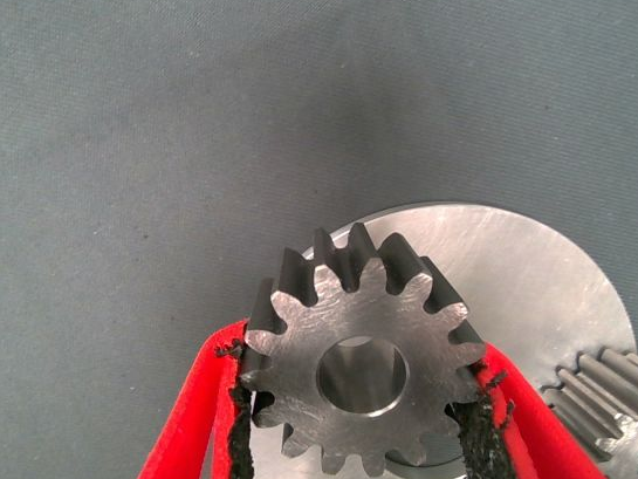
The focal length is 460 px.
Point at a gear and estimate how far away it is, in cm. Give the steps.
Location: (359, 364)
Opposite edges: (332, 473), (394, 233)
Span in pixels = √((394 − 332)² + (473 − 233)²) = 248 px
Real span ≈ 4.6 cm
Distance = focal length × real span ÷ span in pixels = 460 × 4.6 ÷ 248 = 8.5 cm
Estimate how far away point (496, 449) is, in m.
0.07
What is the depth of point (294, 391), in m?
0.08
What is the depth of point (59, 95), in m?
0.12
